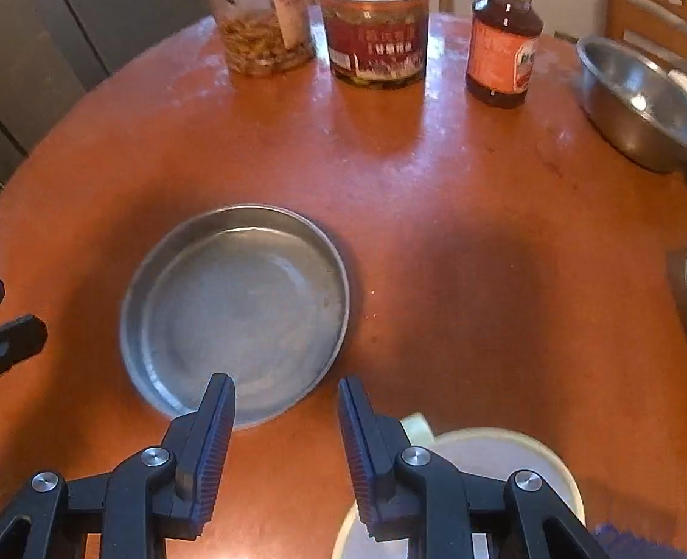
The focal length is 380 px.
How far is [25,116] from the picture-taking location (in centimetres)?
65.8

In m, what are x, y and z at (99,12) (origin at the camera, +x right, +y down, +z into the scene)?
(-0.499, -0.595, 0.532)

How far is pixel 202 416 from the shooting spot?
0.295ft

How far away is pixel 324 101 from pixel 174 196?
157mm

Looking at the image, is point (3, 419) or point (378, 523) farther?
point (3, 419)

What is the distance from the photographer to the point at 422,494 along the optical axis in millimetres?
69

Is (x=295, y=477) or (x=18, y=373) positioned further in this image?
(x=18, y=373)

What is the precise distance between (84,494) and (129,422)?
0.156 m

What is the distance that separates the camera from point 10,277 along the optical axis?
24.7 cm

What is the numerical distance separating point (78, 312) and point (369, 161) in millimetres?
247

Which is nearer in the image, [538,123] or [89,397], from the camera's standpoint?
[89,397]

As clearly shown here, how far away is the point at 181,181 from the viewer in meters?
0.278

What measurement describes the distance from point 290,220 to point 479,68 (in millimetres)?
220

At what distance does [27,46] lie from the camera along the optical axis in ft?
1.484

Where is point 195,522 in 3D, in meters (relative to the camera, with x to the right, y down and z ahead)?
(-0.028, 0.050, 0.060)

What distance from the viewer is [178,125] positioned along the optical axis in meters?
0.315

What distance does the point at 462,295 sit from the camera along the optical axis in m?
0.220

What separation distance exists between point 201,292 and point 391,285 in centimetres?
11.9

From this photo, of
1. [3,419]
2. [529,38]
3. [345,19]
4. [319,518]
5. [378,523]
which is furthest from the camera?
[345,19]

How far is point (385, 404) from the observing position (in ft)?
0.634

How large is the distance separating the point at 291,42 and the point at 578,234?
30.6 cm

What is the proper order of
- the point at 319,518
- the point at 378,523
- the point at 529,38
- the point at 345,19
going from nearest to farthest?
the point at 378,523, the point at 319,518, the point at 529,38, the point at 345,19

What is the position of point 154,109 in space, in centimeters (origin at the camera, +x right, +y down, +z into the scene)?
(-19.5, -18.5, 33.5)
